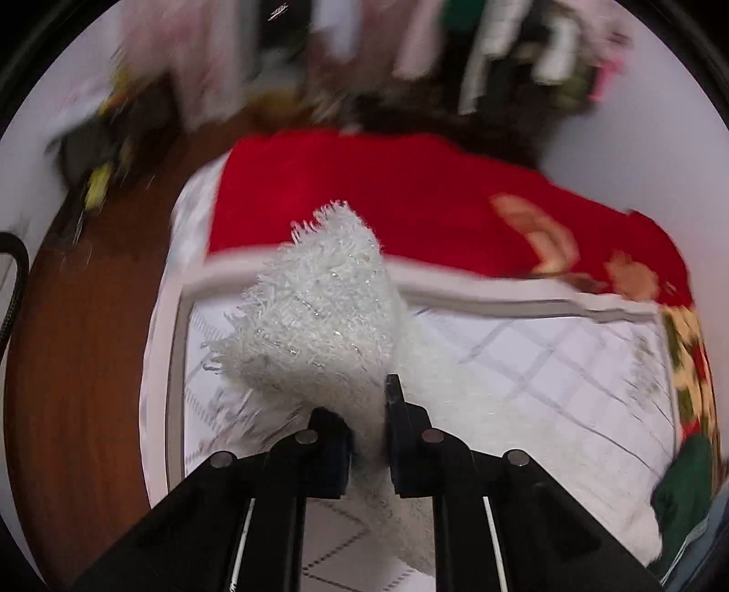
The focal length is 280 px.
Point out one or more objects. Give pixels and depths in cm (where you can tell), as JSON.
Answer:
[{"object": "white sweater", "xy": [318, 318]}, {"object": "quilted white bedspread", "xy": [546, 364], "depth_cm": 22.1}]

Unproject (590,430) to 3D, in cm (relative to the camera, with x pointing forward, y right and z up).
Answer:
(20.0, 23.1, -12.4)

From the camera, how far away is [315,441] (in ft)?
0.23

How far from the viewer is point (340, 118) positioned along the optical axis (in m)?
1.07

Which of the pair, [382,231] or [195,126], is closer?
[382,231]

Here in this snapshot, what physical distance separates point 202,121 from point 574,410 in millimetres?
1768

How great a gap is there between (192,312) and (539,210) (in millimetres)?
401

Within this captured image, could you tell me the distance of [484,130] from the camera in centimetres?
122.6

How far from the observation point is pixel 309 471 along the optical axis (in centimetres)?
6.5

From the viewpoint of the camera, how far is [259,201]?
0.751 feet

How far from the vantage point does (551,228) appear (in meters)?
0.29

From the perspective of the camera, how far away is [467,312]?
0.722ft

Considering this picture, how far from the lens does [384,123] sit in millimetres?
1071

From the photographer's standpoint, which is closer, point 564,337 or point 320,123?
point 564,337

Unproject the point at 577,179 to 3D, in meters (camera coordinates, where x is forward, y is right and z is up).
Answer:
(1.005, 1.061, 0.664)

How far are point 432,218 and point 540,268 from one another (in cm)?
13.5

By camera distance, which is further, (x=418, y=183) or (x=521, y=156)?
(x=521, y=156)

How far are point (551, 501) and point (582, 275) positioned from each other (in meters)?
0.35
